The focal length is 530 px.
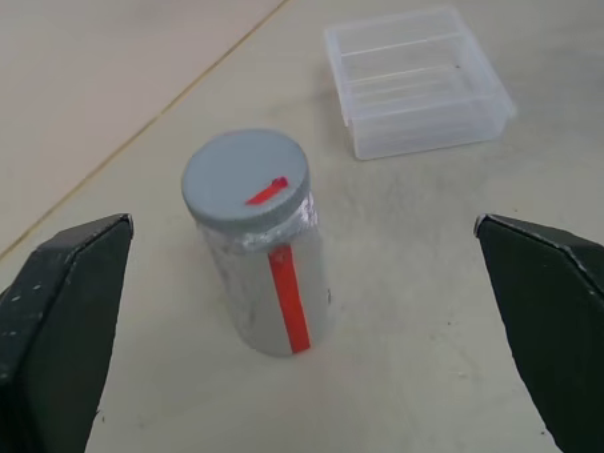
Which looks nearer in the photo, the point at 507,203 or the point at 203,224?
the point at 203,224

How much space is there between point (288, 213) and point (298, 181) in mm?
12

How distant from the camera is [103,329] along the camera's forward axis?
8.3 cm

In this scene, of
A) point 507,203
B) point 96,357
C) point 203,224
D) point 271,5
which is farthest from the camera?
point 271,5

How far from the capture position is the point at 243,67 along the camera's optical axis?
1.356ft

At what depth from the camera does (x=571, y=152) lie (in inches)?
12.42

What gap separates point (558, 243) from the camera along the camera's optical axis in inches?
3.26

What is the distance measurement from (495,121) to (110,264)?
0.288m

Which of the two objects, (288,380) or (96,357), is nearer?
(96,357)

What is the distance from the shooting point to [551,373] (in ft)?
0.276

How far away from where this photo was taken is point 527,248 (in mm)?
90

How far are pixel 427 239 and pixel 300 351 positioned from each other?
0.094 meters

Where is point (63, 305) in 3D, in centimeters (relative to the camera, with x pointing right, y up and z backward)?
(-3.1, -1.0, -6.7)

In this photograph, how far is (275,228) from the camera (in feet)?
0.627

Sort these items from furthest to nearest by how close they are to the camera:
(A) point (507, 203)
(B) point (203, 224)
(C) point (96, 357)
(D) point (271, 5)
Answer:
1. (D) point (271, 5)
2. (A) point (507, 203)
3. (B) point (203, 224)
4. (C) point (96, 357)

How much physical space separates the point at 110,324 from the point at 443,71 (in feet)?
1.110

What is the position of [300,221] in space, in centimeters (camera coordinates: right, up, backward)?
(-0.1, 0.2, -19.7)

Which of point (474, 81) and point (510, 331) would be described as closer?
point (510, 331)

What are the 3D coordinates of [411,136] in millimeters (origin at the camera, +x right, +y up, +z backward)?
(66, 55, -326)

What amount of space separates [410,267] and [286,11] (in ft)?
0.926

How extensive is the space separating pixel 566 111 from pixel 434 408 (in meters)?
0.210

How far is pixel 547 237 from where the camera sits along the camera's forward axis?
86 mm

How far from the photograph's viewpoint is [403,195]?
0.313 m
